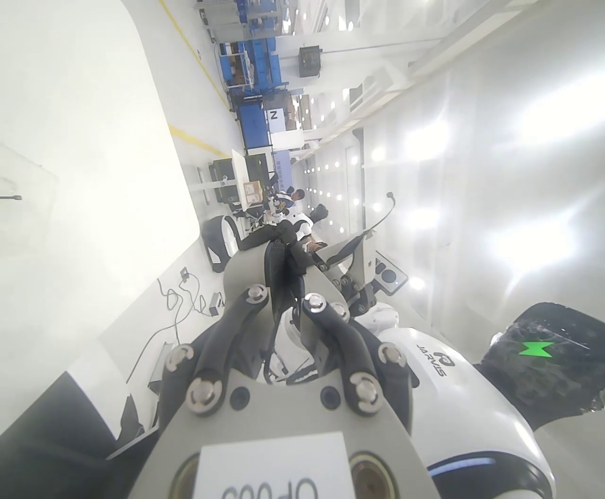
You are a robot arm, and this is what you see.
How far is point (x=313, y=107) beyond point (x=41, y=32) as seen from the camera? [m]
6.02m
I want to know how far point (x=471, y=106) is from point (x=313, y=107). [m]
4.26m
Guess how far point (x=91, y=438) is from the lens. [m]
0.56m
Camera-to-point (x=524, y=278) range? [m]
2.76m
